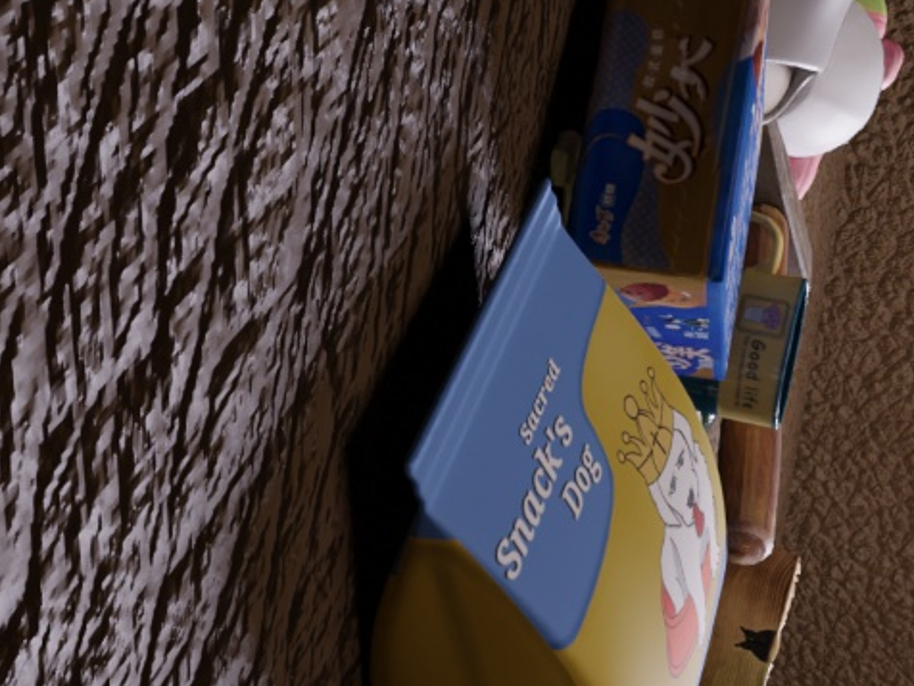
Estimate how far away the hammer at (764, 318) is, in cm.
106.7
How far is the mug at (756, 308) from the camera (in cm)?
95.7
